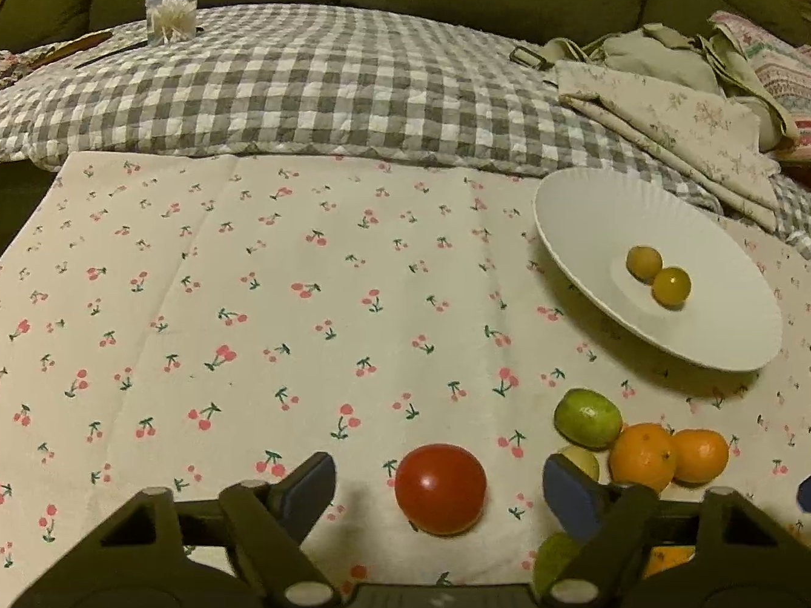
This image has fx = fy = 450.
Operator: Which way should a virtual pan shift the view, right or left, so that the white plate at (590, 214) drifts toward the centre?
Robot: right
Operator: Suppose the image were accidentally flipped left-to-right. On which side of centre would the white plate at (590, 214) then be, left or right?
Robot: left
